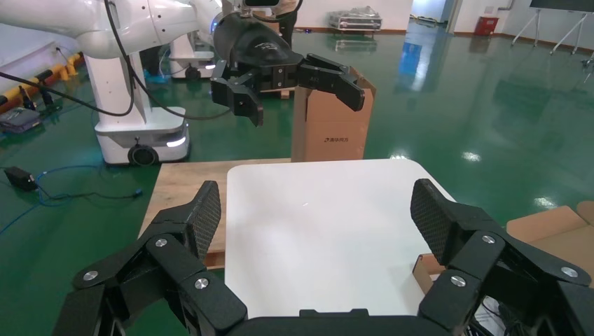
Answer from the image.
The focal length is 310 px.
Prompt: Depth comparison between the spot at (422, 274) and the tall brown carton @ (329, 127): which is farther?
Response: the tall brown carton @ (329, 127)

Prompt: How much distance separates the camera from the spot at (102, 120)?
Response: Its depth is about 6.6 feet.

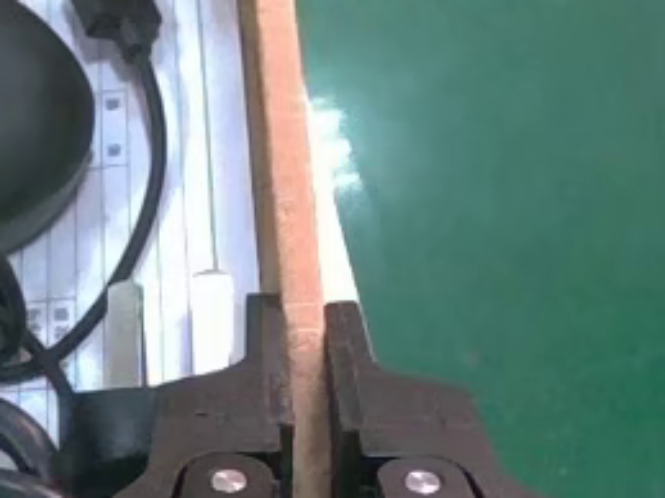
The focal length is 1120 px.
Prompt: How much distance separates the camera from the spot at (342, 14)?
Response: Its depth is about 3.3 feet.

